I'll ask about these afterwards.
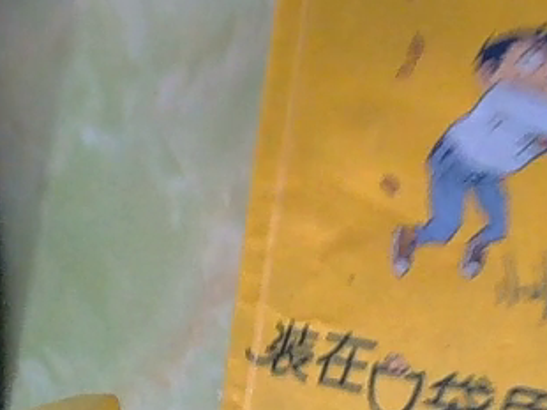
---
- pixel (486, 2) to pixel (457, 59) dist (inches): 0.5
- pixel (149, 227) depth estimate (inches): 8.4
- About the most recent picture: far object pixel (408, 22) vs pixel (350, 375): pixel (350, 375)
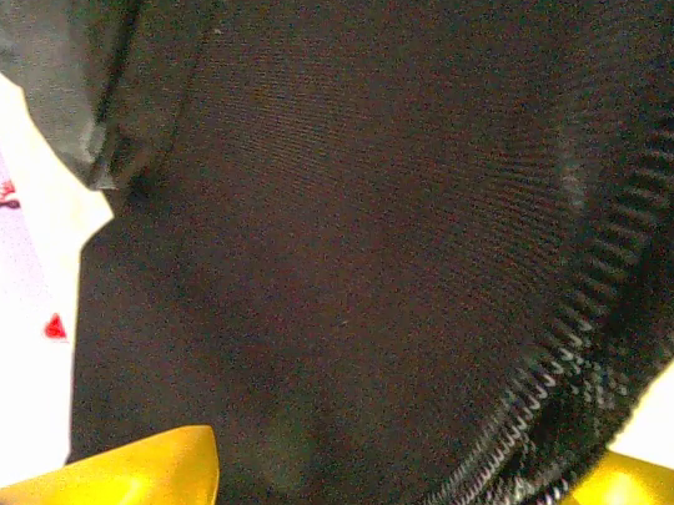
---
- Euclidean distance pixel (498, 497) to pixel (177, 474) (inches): 2.2
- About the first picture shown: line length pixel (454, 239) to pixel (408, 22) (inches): 1.9
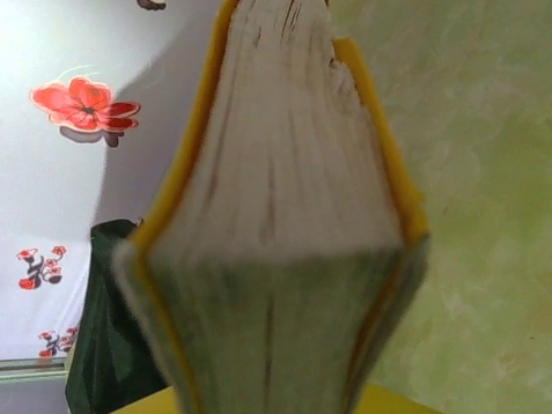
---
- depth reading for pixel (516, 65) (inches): 9.8
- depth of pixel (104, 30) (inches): 17.9
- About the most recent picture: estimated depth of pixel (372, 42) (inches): 13.1
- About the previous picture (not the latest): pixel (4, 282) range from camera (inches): 22.6
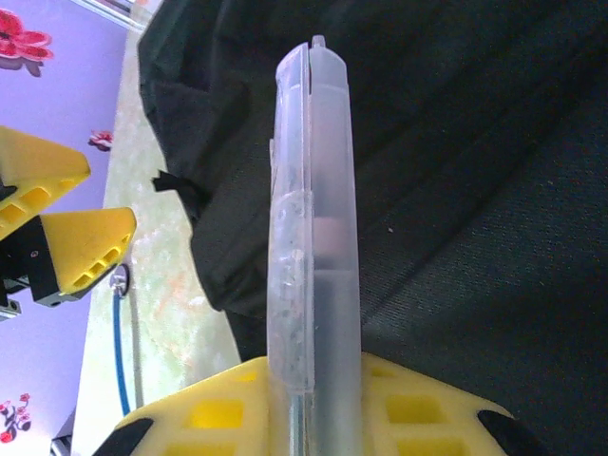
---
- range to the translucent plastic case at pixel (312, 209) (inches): 2.9
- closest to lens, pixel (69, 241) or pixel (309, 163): pixel (309, 163)
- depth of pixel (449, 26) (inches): 5.4
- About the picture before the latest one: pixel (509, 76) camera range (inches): 9.9
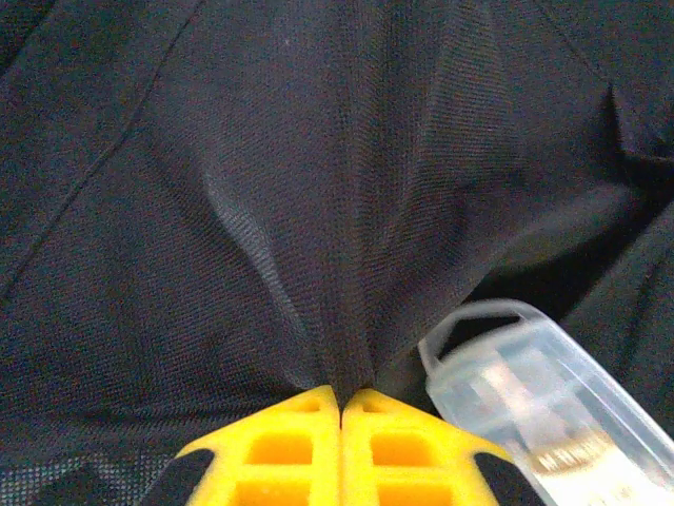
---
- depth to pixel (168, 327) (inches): 4.5
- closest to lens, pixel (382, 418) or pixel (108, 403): pixel (382, 418)
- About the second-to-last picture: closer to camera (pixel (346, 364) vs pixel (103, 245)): pixel (346, 364)
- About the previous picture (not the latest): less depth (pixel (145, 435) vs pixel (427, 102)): pixel (145, 435)
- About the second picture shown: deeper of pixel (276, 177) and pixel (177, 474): pixel (276, 177)
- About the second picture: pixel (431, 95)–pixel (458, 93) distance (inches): 0.3
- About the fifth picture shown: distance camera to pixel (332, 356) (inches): 3.5
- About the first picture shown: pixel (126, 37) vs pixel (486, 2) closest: pixel (486, 2)
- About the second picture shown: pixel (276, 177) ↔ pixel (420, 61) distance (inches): 2.6
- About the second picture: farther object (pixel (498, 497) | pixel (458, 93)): pixel (458, 93)
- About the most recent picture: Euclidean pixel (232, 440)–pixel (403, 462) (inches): 1.2
